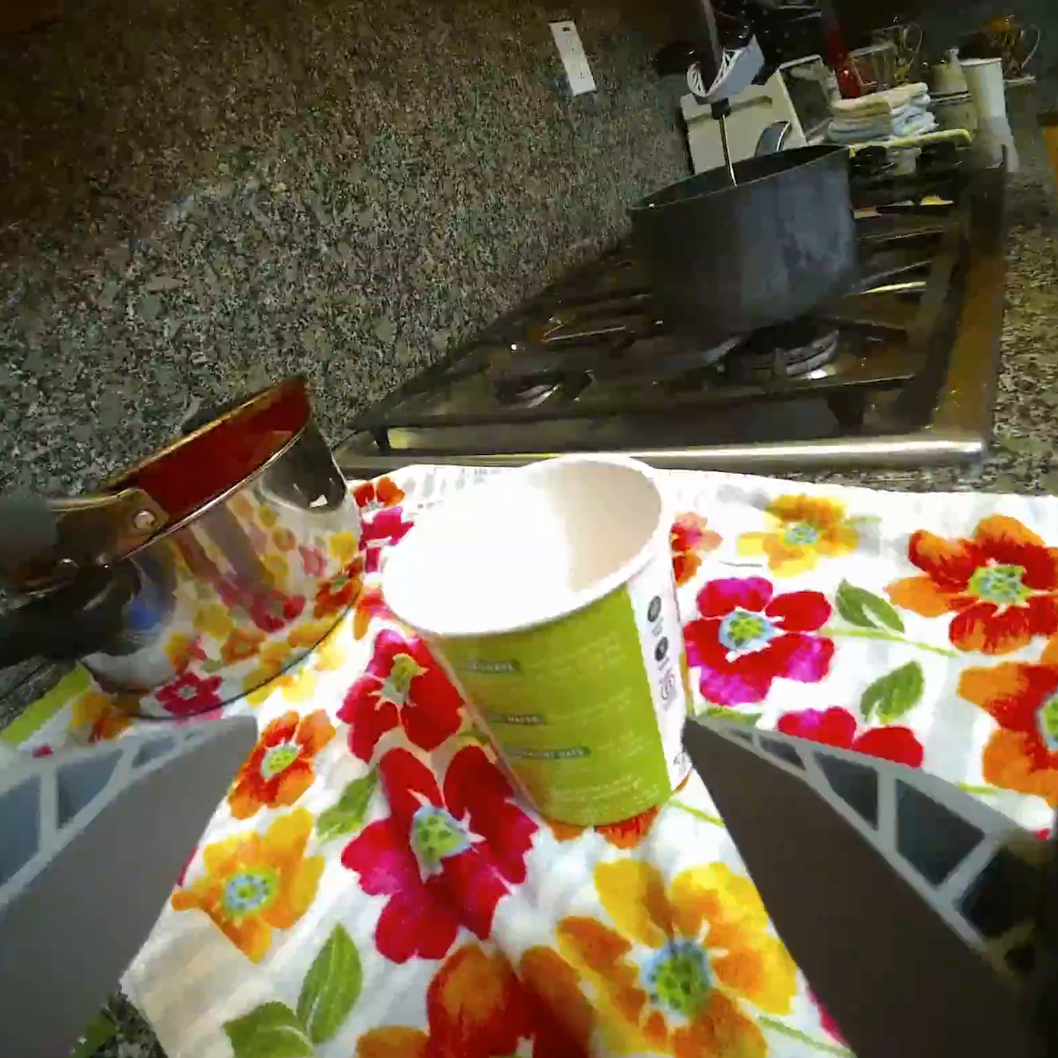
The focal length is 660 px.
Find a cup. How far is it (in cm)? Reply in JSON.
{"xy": [537, 579], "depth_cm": 22.7}
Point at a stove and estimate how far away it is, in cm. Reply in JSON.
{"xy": [882, 377], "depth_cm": 31.8}
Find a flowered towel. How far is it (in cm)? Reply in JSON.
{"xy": [421, 998], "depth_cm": 17.9}
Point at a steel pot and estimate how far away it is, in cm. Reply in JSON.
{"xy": [209, 565], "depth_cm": 31.1}
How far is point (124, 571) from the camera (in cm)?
27.5
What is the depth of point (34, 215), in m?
0.47
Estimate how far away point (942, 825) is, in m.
0.07
